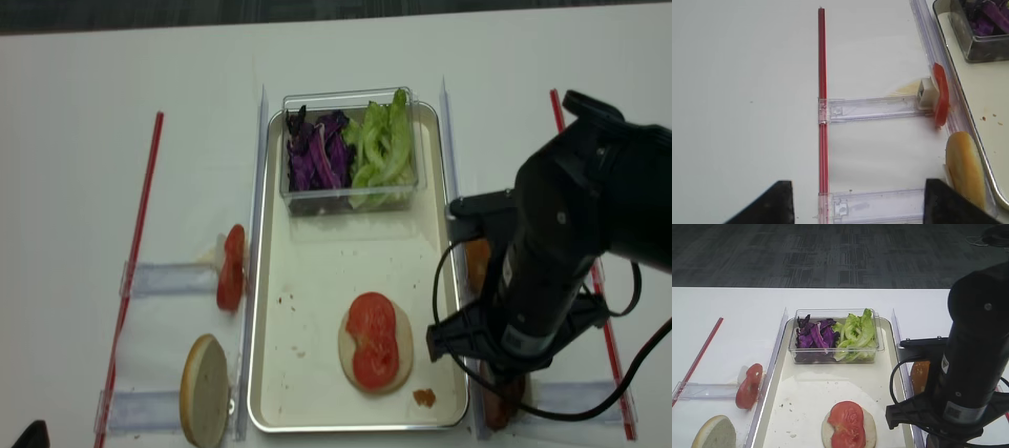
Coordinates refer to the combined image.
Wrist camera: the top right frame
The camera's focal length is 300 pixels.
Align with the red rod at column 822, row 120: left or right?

left

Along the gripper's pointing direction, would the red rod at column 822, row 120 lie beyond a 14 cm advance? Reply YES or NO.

YES.

